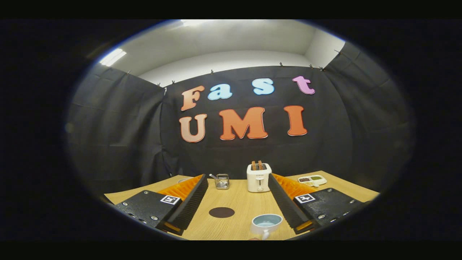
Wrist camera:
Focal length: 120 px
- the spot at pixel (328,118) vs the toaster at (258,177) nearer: toaster at (258,177)
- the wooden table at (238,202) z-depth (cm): 50.7
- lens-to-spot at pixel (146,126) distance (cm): 109.8
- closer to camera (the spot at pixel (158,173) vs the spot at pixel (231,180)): spot at pixel (231,180)
